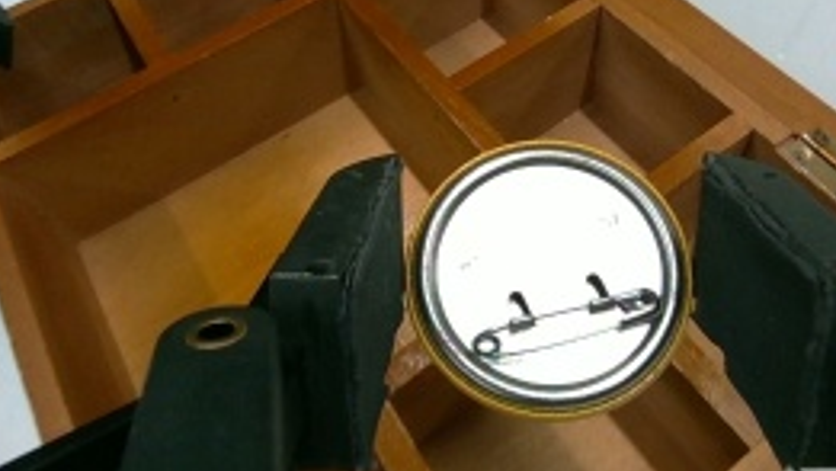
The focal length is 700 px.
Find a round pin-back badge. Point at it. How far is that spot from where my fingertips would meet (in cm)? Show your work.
Where the fingertips would meet: pixel (546, 216), depth ≈ 11.2 cm
Round pin-back badge: pixel (549, 277), depth ≈ 9.0 cm
Forward = object depth - fingertip depth = 9.0 - 11.2 = -2.2 cm
Right of the fingertips ≈ -0.1 cm
Down from the fingertips ≈ 0.6 cm
Straight-line distance = √(forward² + right² + down²) = √((-2.2)² + (-0.1)² + 0.6²) = 2.3 cm
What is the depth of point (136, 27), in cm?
23.0
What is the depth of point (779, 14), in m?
0.28
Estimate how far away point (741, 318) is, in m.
0.08
